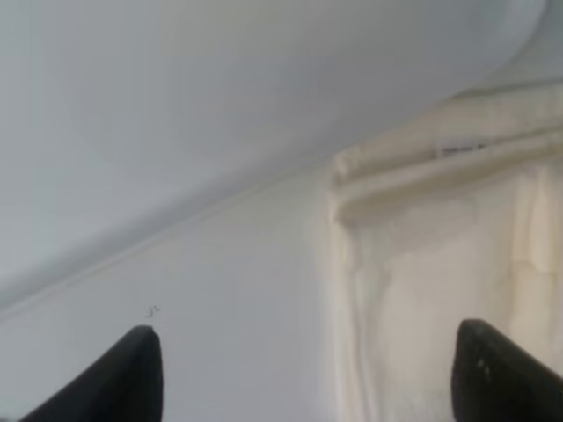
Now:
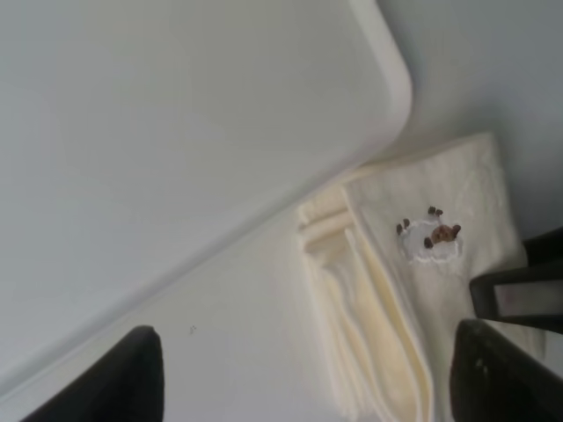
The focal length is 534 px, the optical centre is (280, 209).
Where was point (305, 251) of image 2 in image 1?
[338, 219]
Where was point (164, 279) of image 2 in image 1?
[114, 240]
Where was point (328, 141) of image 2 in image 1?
[402, 52]
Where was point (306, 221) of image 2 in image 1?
[344, 172]
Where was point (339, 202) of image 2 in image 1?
[400, 152]
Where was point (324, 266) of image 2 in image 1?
[360, 244]
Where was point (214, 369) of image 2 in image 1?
[178, 376]
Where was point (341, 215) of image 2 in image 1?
[400, 172]
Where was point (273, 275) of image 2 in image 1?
[284, 250]
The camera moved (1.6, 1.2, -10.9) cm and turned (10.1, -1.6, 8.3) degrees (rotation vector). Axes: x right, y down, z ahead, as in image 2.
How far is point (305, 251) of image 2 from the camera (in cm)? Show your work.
Same point in image 1: (338, 219)
Lens distortion: small
With the camera's turn undone = (338, 219) rotated by (-10.1, 1.6, -8.3) degrees = (362, 304)
Shift in x = 362 - 305 = 57 px
Pixels from centre = 362 - 280 = 82 px
Depth = (focal length * move right - pixels from centre * move ahead) / shift = (534 * 1.6 - 82 * (-10.9)) / 57 = (854.4 - (-893.8)) / 57 = 1748.2 / 57 = 30.7 cm
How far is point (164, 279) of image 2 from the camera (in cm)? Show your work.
Same point in image 1: (114, 240)
Lens distortion: small
With the camera's turn undone = (114, 240) rotated by (-10.1, 1.6, -8.3) degrees = (139, 359)
Shift in y = 359 - 279 = 80 px
Pixels from centre = 359 - 209 = 150 px
Depth = (focal length * move down - pixels from centre * move ahead) / shift = (534 * 1.2 - 150 * (-10.9)) / 80 = (640.8 - (-1635)) / 80 = 2275.8 / 80 = 28.4 cm
